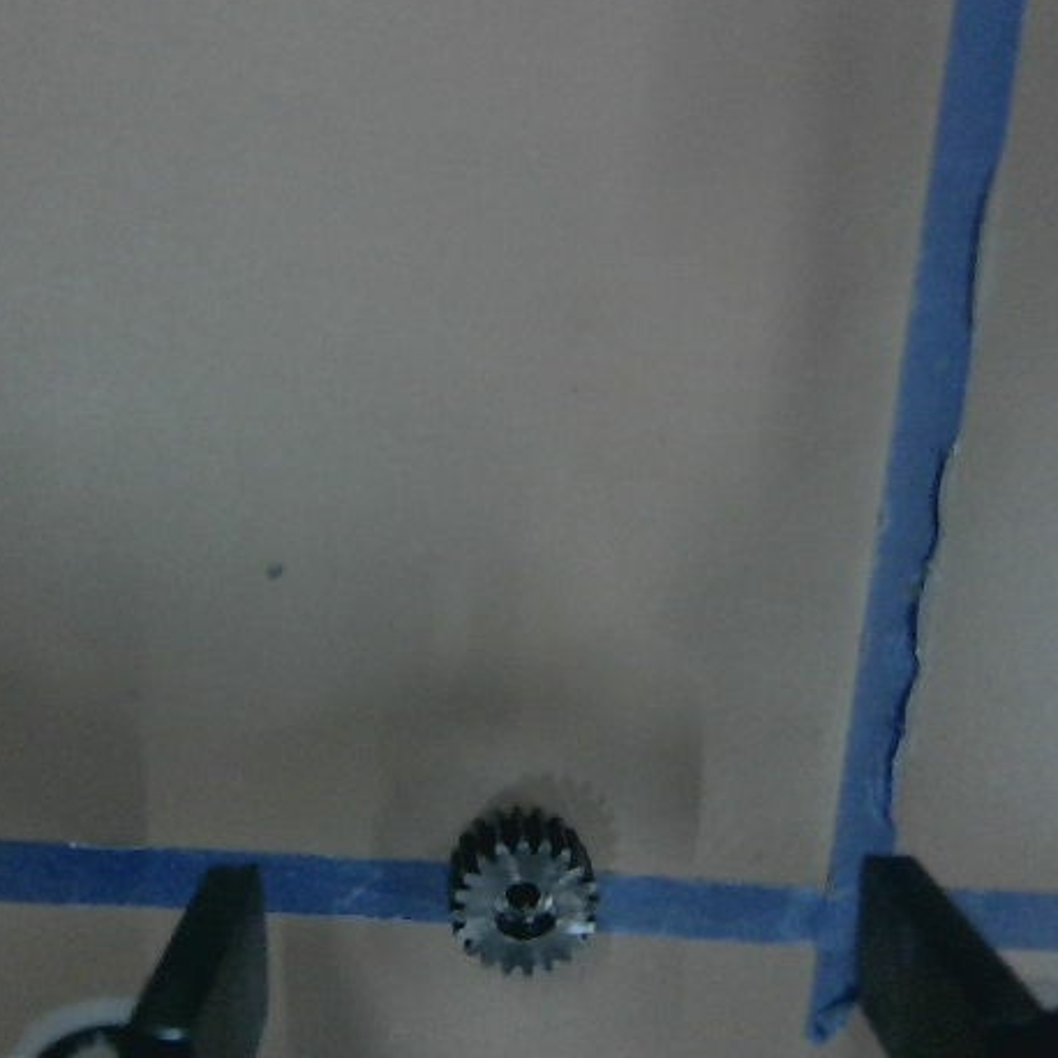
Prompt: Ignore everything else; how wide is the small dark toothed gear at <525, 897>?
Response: 0.022 m

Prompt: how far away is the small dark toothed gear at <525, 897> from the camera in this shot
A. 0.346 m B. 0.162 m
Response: B.

